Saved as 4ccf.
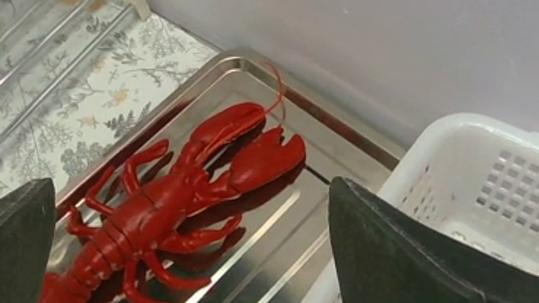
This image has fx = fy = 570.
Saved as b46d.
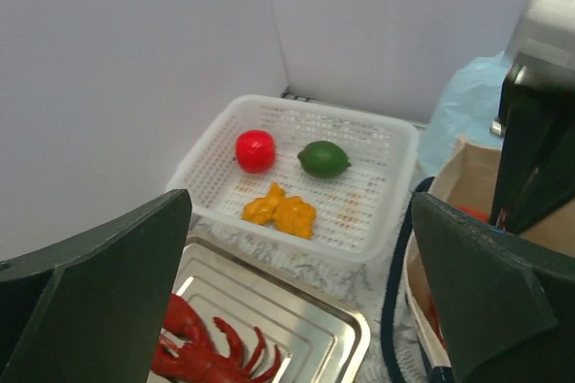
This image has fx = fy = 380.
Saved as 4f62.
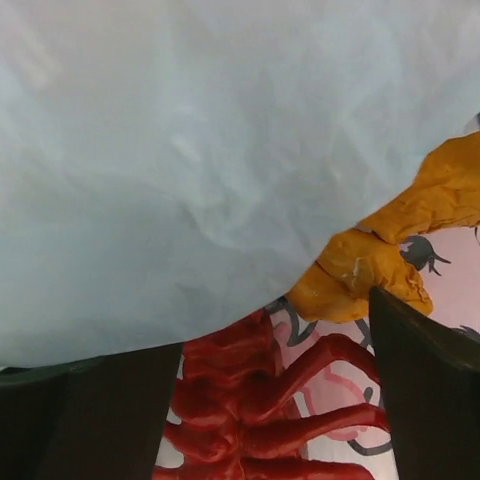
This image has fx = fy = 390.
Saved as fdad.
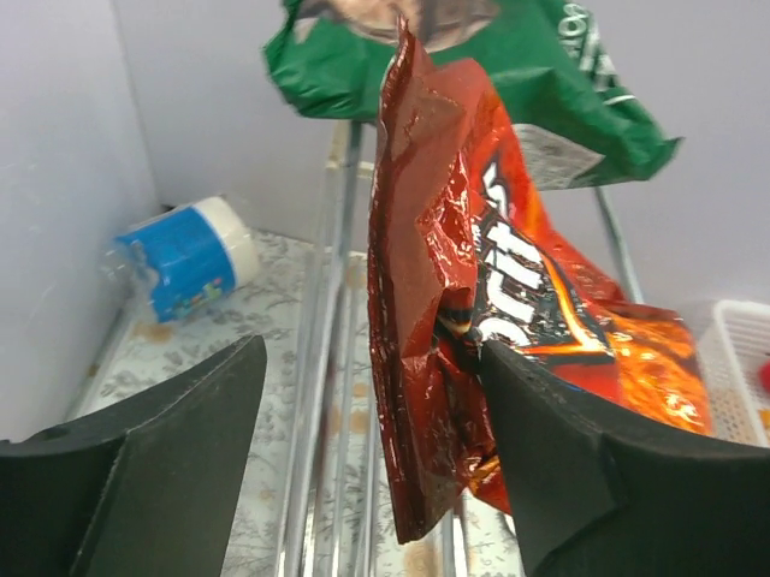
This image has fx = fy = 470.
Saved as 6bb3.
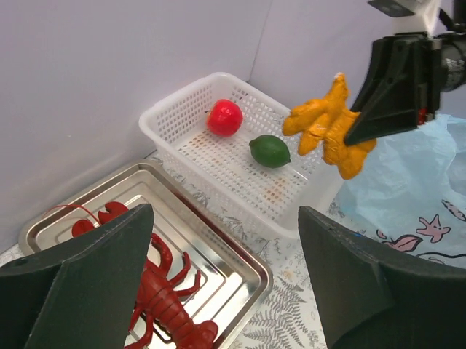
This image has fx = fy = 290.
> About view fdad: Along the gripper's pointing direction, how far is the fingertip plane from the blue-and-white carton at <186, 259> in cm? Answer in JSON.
{"answer_cm": 27.0}
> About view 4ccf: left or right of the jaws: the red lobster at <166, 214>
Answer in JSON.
{"answer": "left"}
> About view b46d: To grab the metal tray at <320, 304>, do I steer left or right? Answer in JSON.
{"answer": "right"}
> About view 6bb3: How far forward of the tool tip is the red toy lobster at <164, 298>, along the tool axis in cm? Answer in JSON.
{"answer_cm": 3.9}
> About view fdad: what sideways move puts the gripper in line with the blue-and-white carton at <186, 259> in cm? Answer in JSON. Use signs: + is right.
{"right_cm": -20.4}
